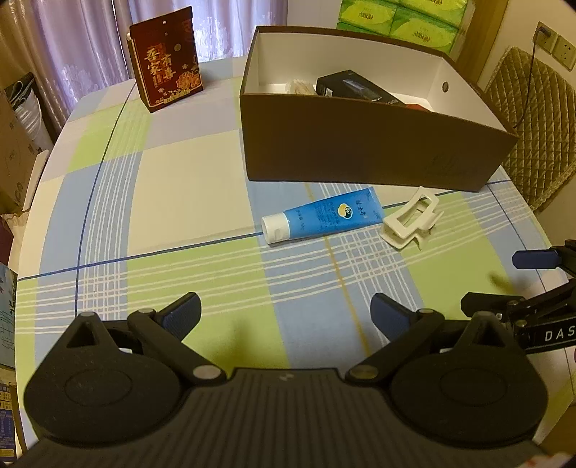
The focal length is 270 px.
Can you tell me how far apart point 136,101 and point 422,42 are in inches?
22.31

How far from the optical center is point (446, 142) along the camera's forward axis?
9.90 inches

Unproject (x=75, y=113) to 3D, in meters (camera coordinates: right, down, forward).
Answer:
(-0.457, -0.253, 0.404)

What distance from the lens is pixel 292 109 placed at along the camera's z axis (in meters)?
0.228

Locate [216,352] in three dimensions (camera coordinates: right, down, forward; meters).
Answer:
(-0.061, 0.108, 0.215)

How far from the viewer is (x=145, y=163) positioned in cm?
32.7

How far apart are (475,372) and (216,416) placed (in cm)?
6.4

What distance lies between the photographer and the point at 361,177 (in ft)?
1.019

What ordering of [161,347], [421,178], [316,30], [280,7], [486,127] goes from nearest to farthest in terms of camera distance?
[161,347], [486,127], [421,178], [316,30], [280,7]

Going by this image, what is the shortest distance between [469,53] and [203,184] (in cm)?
94.8

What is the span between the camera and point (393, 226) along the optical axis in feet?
0.862

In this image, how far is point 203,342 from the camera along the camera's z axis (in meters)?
0.219

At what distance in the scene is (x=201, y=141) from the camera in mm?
352

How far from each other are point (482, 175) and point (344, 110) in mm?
233

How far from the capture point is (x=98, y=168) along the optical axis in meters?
0.321

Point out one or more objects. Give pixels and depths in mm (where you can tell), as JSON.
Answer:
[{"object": "dark red gift box", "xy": [165, 62], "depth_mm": 325}, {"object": "black case", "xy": [355, 88], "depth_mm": 363}, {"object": "white cap", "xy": [277, 228], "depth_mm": 260}, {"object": "quilted chair", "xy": [532, 119]}, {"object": "brown box", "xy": [360, 151], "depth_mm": 273}]

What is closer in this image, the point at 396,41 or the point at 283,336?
the point at 283,336

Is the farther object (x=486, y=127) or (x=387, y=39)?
(x=387, y=39)
